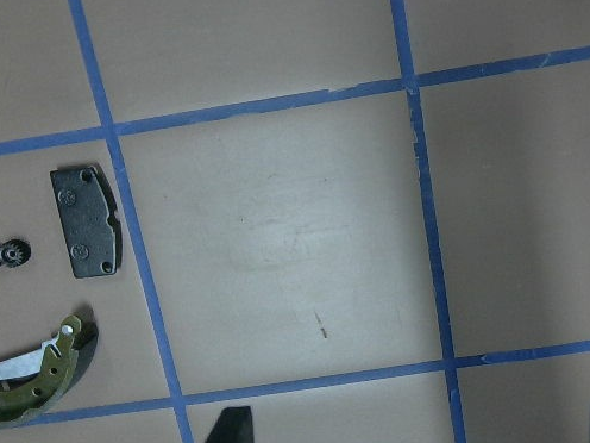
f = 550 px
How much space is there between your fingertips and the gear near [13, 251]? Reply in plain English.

I estimate 42.3 cm.

